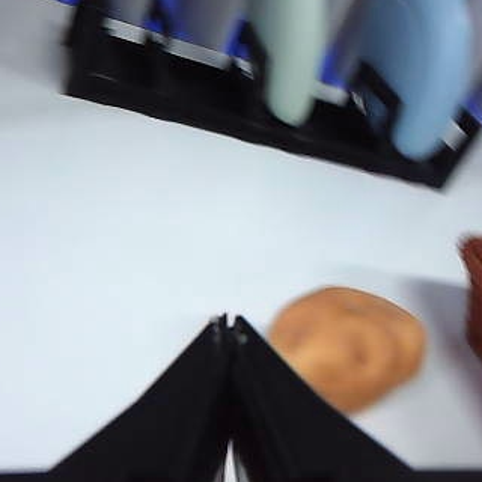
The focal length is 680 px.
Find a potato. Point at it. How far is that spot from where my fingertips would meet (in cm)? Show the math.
Where the fingertips would meet: pixel (227, 339), depth: about 13.3 cm
Potato: pixel (348, 347), depth: about 33.5 cm
Forward = object depth - fingertip depth = 33.5 - 13.3 = 20.2 cm
Right of the fingertips: about 5.9 cm
Down from the fingertips: about 4.5 cm
Total distance = sqrt(forward^2 + right^2 + down^2) = sqrt(20.2^2 + 5.9^2 + 4.5^2) = 21.5 cm
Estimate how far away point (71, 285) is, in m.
0.383
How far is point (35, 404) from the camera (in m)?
0.310
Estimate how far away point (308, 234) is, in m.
0.535
